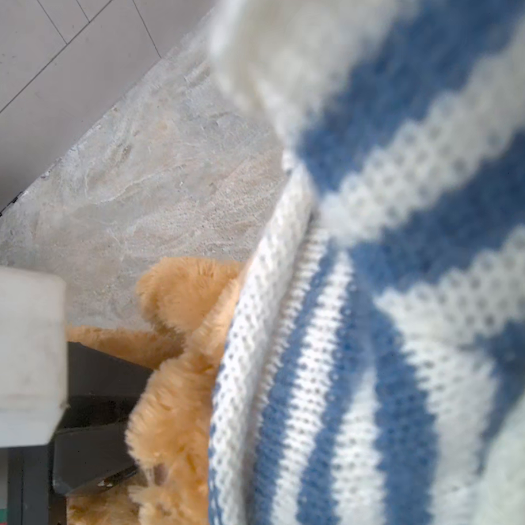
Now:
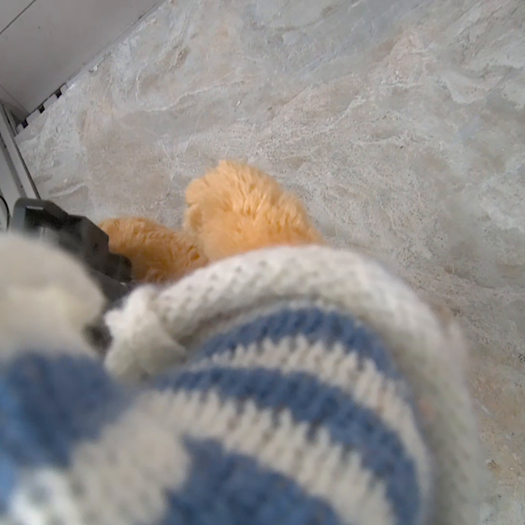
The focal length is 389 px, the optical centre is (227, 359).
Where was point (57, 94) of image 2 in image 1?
[13, 202]
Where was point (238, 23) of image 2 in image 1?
[175, 117]
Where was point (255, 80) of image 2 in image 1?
[195, 161]
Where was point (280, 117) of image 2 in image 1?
[222, 190]
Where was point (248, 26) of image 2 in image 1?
[185, 118]
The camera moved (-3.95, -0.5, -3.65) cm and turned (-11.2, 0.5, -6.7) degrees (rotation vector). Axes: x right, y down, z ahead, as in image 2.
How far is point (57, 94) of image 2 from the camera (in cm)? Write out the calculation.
Same point in image 1: (13, 202)
Lens distortion: small, but non-square pixels can throw off triangulation
Depth ≈ 50.9 cm
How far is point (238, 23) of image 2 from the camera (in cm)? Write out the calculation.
Same point in image 1: (175, 117)
Lens distortion: small, but non-square pixels can throw off triangulation
Depth ≈ 42.5 cm
